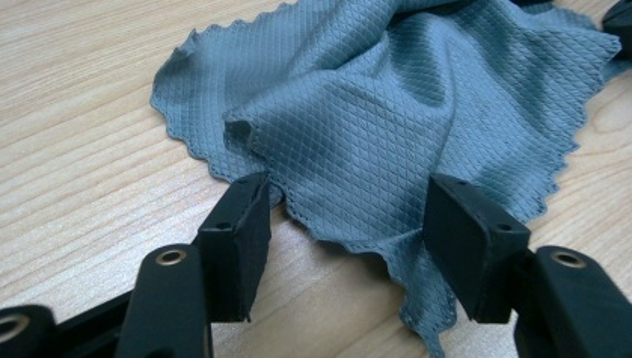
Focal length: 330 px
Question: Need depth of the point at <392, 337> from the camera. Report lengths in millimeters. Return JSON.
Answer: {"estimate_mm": 92}

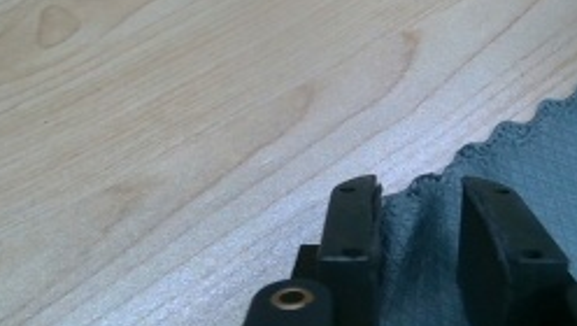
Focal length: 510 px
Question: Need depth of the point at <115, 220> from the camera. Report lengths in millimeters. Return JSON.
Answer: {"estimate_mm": 121}

